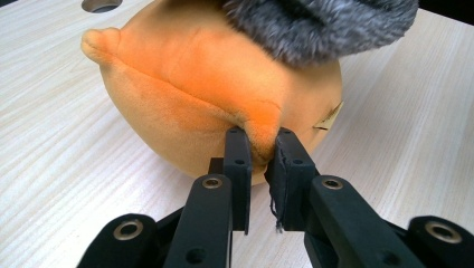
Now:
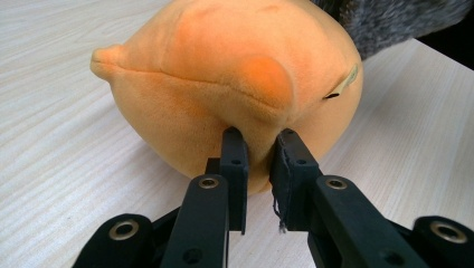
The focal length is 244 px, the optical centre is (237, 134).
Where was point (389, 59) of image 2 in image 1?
hidden
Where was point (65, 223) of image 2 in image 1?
[75, 241]
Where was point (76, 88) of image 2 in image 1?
[75, 115]
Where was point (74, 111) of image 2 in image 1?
[75, 136]
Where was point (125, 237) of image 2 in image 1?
on the gripper
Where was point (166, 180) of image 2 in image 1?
[163, 190]
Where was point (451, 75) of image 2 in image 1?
[456, 39]
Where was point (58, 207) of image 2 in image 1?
[68, 226]
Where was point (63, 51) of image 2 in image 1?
[61, 82]
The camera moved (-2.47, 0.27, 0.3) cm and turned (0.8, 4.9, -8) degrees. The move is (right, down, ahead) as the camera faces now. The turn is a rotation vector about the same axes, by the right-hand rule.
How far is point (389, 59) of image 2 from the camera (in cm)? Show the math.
In image 1: hidden, so can't triangulate
Estimated depth ≈ 29.9 cm
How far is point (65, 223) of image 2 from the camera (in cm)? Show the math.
In image 1: (75, 241)
Lens distortion: small
Without the rotation = (75, 241) rotated by (-0.8, -4.9, 8) degrees = (27, 226)
Parallax in x = 27 - 65 = -38 px
Pixels from centre = 27 - 237 = -210 px
Depth = (focal length × move right - pixels from centre × move ahead) / parallax = (244 × (-2.47) - (-210) × 0.3) / (-38) = (-602.68 - (-63)) / (-38) = -539.68 / (-38) = 14.2 cm
